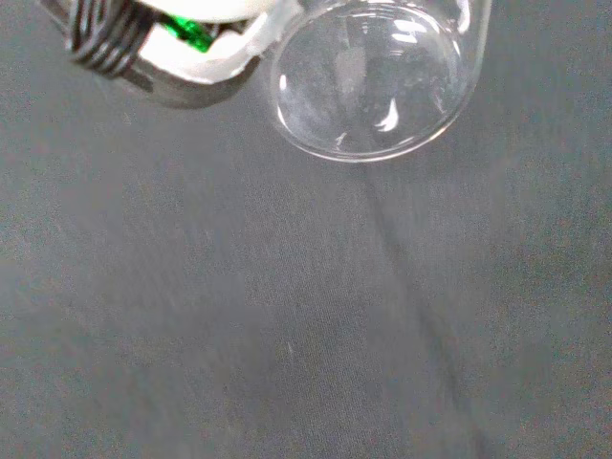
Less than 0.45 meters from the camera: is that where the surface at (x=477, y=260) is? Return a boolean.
True
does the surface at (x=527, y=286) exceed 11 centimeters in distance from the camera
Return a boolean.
True
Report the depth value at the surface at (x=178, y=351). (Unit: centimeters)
Roughly 20 centimeters.
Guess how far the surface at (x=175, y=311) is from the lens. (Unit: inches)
Somewhere near 8 inches.
